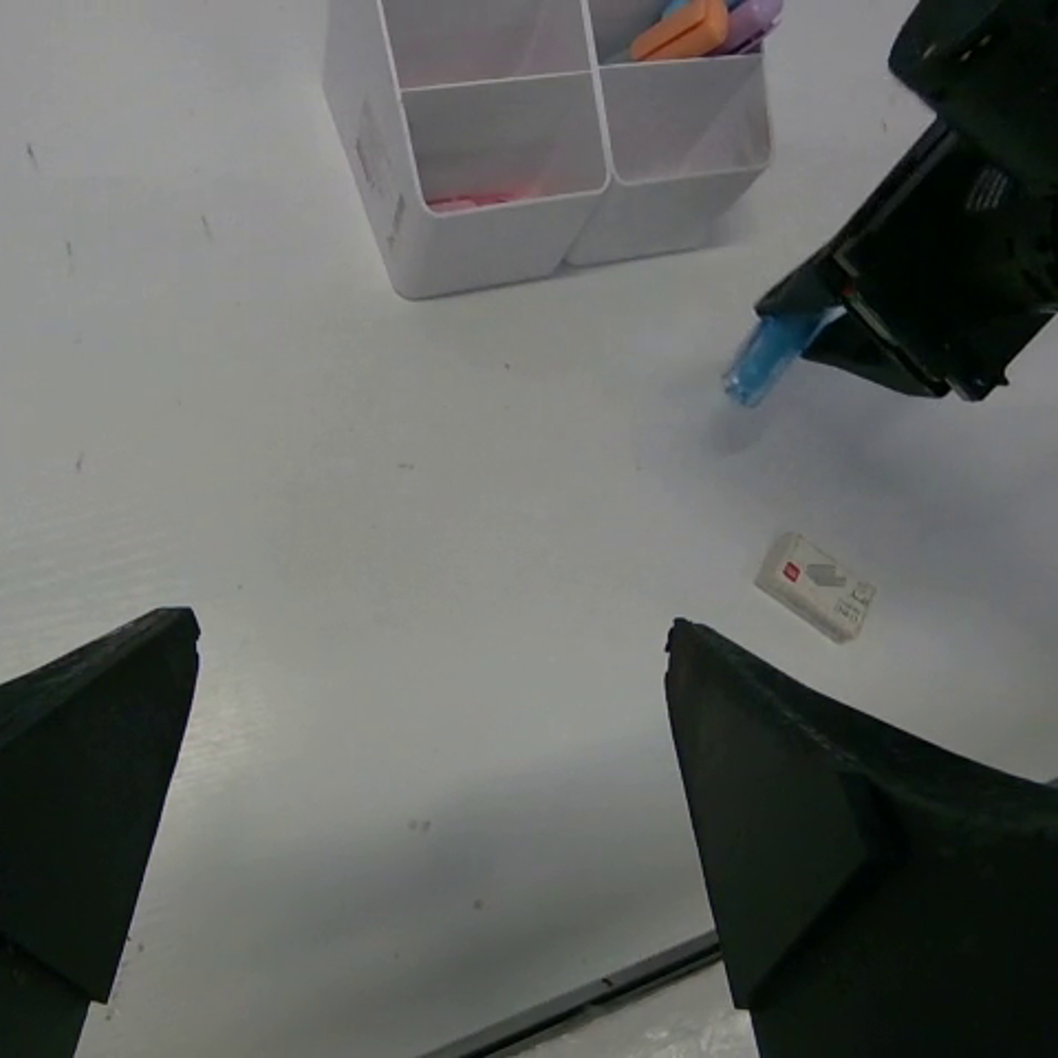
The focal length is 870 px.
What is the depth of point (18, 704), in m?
0.098
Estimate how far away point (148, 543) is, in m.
0.368
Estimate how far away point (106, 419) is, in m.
0.378
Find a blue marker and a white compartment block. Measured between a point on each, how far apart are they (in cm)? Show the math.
Blue marker: at (776, 342), depth ≈ 37.2 cm
White compartment block: at (477, 98), depth ≈ 37.4 cm
Difference in the image plane ≈ 16.8 cm
Depth difference = 37.4 - 37.2 = 0.2 cm
Straight-line distance = √(difference in the image plane² + depth difference²) = √(16.8² + 0.2²) = 16.8 cm
